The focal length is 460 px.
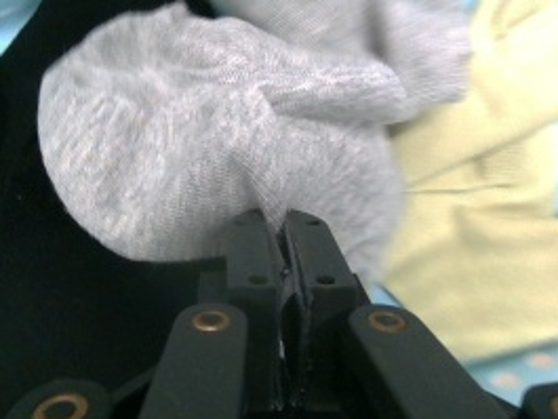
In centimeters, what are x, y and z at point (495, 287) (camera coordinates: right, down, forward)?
(7.8, 2.9, 17.5)

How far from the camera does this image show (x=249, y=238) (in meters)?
0.095

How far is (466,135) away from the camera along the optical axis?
16.7 cm

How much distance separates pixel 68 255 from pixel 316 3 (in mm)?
116

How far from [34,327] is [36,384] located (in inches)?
0.78

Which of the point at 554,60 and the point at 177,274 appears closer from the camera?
the point at 177,274

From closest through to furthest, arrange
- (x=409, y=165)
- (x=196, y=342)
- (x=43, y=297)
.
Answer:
(x=196, y=342), (x=43, y=297), (x=409, y=165)

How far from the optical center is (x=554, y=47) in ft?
0.585

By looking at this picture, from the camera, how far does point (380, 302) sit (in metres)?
0.176

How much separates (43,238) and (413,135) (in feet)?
0.429

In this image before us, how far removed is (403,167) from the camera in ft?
0.541

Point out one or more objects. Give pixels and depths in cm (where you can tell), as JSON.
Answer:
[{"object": "yellow sock", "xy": [489, 209], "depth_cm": 18.3}, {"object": "grey sock", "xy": [205, 146]}]

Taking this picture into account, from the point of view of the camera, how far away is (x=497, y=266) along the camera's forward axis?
0.176 m

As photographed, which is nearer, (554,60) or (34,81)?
(34,81)

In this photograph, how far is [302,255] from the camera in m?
0.089

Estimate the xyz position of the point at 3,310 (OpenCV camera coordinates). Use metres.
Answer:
(-0.091, 0.033, 0.141)

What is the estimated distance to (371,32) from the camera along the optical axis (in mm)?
152

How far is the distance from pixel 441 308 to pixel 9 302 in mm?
153
